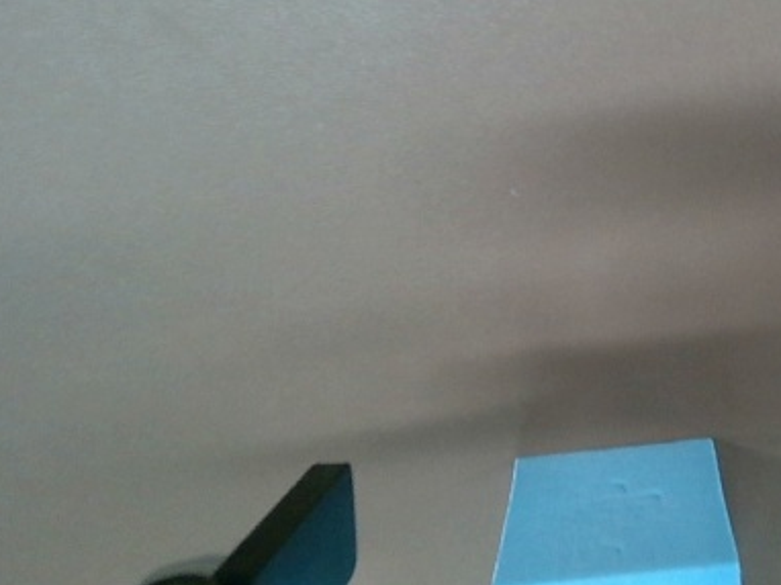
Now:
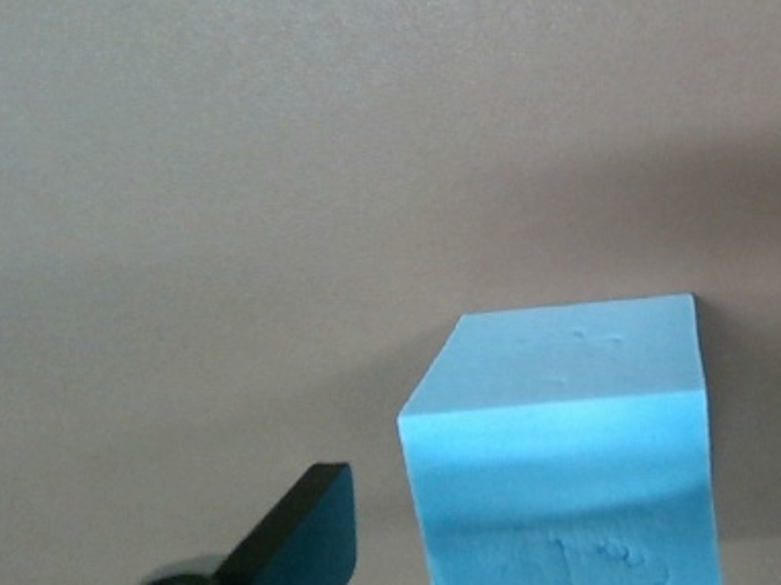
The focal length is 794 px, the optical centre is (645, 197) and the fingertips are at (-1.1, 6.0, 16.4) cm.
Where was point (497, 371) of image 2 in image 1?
[562, 533]
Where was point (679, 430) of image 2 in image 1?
out of view
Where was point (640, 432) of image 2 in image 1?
out of view
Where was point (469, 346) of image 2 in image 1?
[531, 502]
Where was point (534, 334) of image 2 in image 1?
[584, 486]
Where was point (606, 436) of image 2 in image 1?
out of view
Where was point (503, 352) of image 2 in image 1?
[562, 510]
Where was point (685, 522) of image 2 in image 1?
out of view
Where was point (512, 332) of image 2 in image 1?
[564, 483]
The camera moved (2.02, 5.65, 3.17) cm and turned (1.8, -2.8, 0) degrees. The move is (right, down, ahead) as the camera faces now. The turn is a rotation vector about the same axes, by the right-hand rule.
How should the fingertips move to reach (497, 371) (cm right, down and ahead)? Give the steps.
Same point in image 1: (562, 533)
Lens distortion: small
Corrected for the turn = (562, 533) rotated by (-1.8, 2.8, 0) degrees = (600, 561)
Disparity in y = 561 - 371 = 190 px
Pixels from centre = 561 - 197 = 364 px
Depth = (focal length * move down - pixels from centre * move ahead) / disparity = (794 * 5.65 - 364 * 3.17) / 190 = (4486.1 - 1153.88) / 190 = 3332.22 / 190 = 17.5 cm
Right of the camera = (x - centre x) * depth / focal length = (497 - 645) * 17.5 / 794 = -3.3 cm
Down from the camera = (y - centre y) * depth / focal length = (371 - 197) * 17.5 / 794 = 3.8 cm
From the fingertips = (right, down, depth) - fingertips = (-3.3, 3.8, 17.5) - (-1.1, 6.0, 16.4) = (-2.2, -2.2, 1.1) cm
Between the fingers? no
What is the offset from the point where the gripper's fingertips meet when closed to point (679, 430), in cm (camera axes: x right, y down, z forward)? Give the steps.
Same point in image 1: out of view, so can't triangulate
Estimated depth: about 15.3 cm
Right of the camera = (x - centre x) * depth / focal length = (679 - 645) * 15.3 / 794 = 0.7 cm
Down from the camera = (y - centre y) * depth / focal length = (430 - 197) * 15.3 / 794 = 4.5 cm
From the fingertips = (right, down, depth) - fingertips = (0.7, 4.5, 15.3) - (-1.1, 6.0, 16.4) = (1.8, -1.5, -1.1) cm
Between the fingers? maybe
